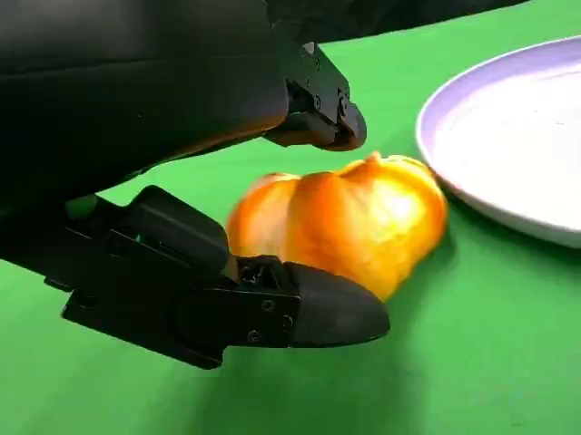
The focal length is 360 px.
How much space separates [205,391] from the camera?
143 mm

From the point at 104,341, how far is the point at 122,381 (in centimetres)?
3.2

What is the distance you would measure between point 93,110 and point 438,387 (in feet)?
0.412

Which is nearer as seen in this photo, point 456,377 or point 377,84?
point 456,377

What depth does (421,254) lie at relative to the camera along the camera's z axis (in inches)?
5.90

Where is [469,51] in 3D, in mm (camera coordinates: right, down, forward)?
(175, -169, 354)

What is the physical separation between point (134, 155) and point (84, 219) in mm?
23

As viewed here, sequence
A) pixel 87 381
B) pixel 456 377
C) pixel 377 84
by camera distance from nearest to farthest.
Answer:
pixel 456 377 < pixel 87 381 < pixel 377 84

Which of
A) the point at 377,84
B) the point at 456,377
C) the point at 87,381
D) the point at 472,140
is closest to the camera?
the point at 456,377

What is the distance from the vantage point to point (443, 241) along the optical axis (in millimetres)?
168

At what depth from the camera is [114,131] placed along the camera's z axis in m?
0.060

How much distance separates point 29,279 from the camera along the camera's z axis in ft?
0.824

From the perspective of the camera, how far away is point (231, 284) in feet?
0.285

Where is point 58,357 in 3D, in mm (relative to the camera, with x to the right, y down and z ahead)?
(-121, 71, 181)

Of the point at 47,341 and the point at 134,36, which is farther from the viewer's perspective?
the point at 47,341

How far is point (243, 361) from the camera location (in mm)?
149

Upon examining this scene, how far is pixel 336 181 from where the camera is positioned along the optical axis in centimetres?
14.8

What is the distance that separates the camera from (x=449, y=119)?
9.17 inches

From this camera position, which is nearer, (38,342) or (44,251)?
(44,251)

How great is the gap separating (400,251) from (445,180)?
0.058 meters

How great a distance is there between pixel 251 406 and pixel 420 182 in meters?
0.114

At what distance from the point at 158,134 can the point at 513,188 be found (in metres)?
0.179

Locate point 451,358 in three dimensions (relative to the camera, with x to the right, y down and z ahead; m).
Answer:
(0.055, 0.049, 0.125)
